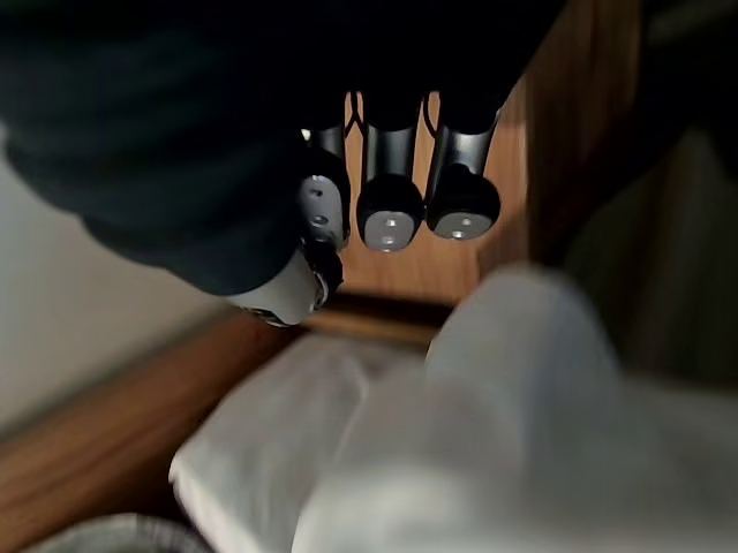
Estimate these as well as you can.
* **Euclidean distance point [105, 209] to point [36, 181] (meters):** 0.013
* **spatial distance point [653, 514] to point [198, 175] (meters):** 0.169
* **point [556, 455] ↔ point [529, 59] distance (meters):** 0.139
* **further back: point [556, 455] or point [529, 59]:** point [556, 455]
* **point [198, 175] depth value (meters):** 0.054
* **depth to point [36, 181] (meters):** 0.061
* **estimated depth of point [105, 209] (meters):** 0.062
